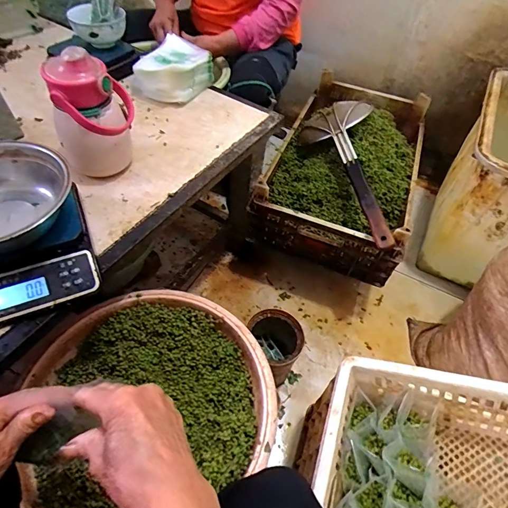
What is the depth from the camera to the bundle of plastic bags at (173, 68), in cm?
79.4
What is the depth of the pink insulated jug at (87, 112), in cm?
57.2
